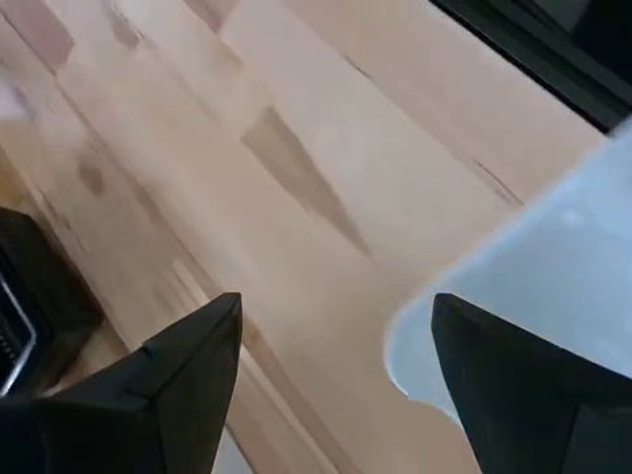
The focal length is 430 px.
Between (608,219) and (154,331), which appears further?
(154,331)

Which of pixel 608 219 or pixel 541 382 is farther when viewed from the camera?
pixel 608 219

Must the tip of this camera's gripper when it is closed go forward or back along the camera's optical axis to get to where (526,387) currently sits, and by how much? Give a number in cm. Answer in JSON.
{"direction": "back", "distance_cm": 4.0}

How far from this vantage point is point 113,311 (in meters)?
0.336

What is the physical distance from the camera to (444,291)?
23.5 centimetres

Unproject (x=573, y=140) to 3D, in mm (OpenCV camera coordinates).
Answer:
(126, -47, 211)

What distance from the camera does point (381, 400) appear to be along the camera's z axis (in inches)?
9.76

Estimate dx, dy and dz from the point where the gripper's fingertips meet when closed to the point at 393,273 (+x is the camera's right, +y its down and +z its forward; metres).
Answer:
(0.037, 0.001, 0.137)

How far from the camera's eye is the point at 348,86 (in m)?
0.259

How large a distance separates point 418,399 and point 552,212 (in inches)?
4.82

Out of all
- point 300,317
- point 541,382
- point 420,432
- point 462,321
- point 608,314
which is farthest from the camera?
point 300,317

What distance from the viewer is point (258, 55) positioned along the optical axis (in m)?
0.284

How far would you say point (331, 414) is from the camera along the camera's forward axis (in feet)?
0.854

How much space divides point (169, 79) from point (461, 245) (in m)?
0.239

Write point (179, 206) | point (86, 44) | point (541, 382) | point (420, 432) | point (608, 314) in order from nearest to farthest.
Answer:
point (541, 382) < point (608, 314) < point (420, 432) < point (179, 206) < point (86, 44)

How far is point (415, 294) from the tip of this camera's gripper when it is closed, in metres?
0.141

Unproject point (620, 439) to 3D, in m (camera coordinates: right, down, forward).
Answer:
(0.037, 0.025, 0.053)

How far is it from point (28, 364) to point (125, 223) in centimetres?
11.8

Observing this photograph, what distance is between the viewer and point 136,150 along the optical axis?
1.075ft

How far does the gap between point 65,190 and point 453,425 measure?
1.149 ft

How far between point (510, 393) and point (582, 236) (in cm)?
16.8

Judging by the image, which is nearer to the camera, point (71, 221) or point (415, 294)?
point (415, 294)

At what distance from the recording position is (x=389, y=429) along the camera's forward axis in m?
0.246

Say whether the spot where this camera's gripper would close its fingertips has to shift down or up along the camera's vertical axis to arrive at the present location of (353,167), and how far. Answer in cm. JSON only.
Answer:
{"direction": "up", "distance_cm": 6.1}

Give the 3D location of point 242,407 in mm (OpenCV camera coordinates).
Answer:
(-50, 115, 286)

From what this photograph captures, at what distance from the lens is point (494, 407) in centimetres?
7.8

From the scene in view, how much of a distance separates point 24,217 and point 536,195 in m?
0.397
